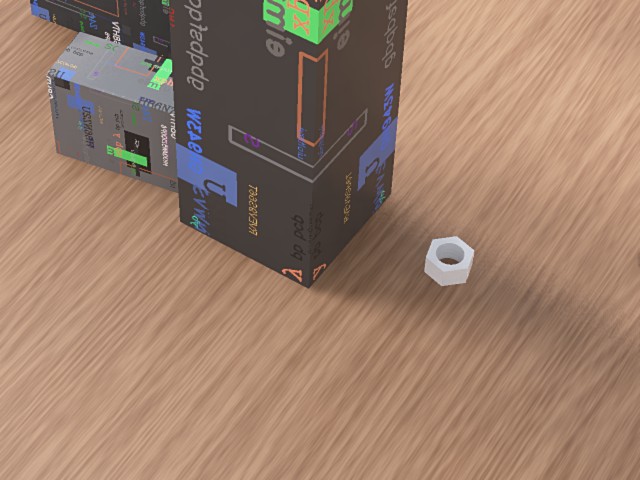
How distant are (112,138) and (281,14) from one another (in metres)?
0.161

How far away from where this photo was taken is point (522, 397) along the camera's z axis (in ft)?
2.309

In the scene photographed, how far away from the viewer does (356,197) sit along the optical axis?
2.429 ft

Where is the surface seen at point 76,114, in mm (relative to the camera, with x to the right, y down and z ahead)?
(-111, -57, 764)

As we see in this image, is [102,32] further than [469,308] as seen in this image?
Yes

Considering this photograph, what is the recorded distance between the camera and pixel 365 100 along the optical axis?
0.699 m

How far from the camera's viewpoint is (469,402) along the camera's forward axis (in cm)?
70.1

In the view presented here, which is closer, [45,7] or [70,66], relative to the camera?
[70,66]

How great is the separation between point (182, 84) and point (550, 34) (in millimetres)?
242

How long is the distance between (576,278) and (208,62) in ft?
0.646

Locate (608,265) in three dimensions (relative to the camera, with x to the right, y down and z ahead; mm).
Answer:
(130, 12, 754)

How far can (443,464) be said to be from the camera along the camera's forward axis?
26.79 inches

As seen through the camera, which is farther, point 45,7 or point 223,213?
point 45,7

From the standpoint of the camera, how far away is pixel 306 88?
651 millimetres

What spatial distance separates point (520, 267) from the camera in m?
0.752

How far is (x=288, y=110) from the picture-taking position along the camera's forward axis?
0.666 meters

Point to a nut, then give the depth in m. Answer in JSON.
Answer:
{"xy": [449, 251], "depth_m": 0.751}

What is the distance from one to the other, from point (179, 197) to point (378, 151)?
3.62 inches
